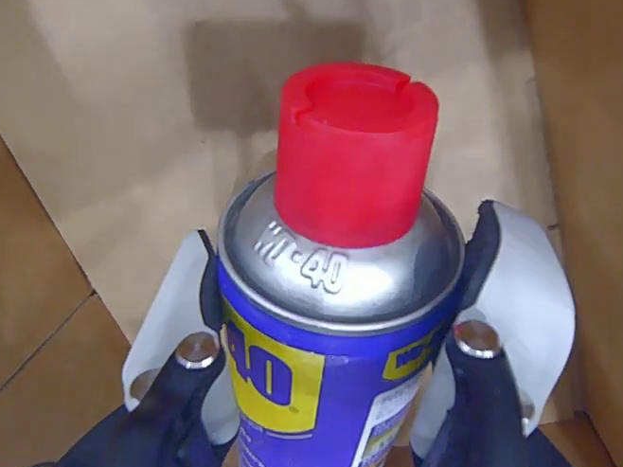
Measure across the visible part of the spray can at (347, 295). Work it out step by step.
Physical size ≈ 5.1 cm
Endpoints: (224, 307), (457, 286)
Apparent size = √((457 - 224)² + (307 - 286)²) = 234 px
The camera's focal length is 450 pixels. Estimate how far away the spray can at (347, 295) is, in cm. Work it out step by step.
Distance = focal length × physical size / apparent size = 450 × 5.1 / 234 = 9.8 cm
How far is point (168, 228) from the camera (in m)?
0.209
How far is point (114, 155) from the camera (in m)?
0.195
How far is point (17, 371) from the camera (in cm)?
17.3
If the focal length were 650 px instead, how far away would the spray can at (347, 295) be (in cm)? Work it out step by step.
Distance = focal length × physical size / apparent size = 650 × 5.1 / 234 = 14.2 cm
